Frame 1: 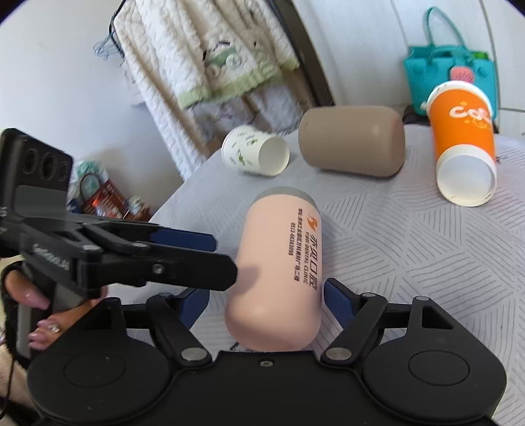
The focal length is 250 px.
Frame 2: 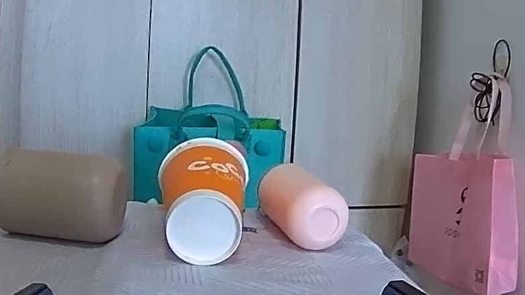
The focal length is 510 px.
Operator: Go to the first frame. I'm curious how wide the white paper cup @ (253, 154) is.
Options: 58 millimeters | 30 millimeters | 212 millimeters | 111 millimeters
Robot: 58 millimeters
